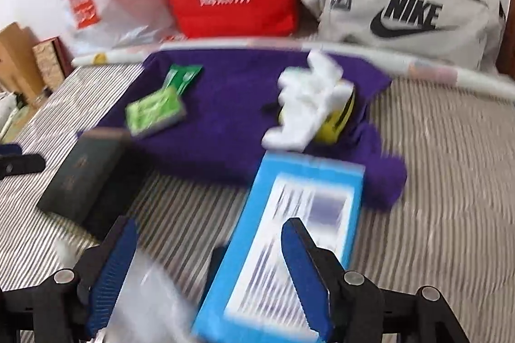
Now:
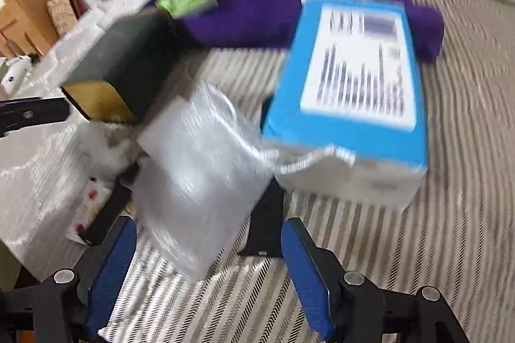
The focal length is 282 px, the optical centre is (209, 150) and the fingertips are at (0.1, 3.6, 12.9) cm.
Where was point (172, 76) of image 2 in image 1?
[136, 202]
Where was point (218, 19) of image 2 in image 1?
[184, 136]
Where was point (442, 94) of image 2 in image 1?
[387, 249]
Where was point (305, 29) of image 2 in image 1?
[253, 203]
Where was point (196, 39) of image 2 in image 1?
[161, 161]
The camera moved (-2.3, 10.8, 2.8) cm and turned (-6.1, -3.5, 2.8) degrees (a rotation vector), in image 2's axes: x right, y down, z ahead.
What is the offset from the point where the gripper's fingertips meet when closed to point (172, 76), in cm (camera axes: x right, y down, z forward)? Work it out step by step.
Match in image 1: (136, 202)
Lens distortion: small
Corrected for the turn = (136, 202) rotated by (6.1, 3.5, -2.8) degrees = (157, 174)
Shift in y = 174 - 76 = 98 px
Pixels from centre = 174 - 150 = 24 px
Depth = (focal length * move down - pixels from centre * move ahead) / shift = (282 * 10.8 - 24 * 2.8) / 98 = (3045.6 - 67.2) / 98 = 2978.4 / 98 = 30.4 cm
Right of the camera ≈ -4.1 cm
Down from the camera ≈ -8.2 cm
From the fingertips = (right, down, depth) - fingertips = (-4.1, -8.2, 30.4) - (0.1, 3.6, 12.9) = (-4.2, -11.8, 17.5) cm
Is that point where the fingertips would close? no
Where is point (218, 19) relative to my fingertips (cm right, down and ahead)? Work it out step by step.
Match in image 1: (184, 136)
Lens distortion: too large to triangulate
Estimated depth ≈ 26.5 cm
Right of the camera ≈ 0.9 cm
Down from the camera ≈ -13.3 cm
From the fingertips = (right, down, depth) - fingertips = (0.9, -13.3, 26.5) - (0.1, 3.6, 12.9) = (0.8, -16.9, 13.6) cm
Is that point where the fingertips would close? no
